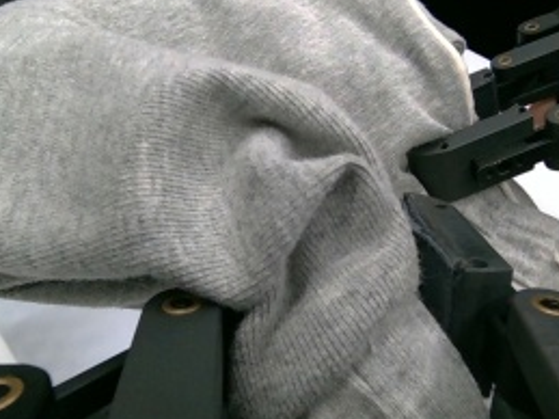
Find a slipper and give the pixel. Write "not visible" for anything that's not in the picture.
not visible
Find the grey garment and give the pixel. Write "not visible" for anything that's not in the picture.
<206, 182>
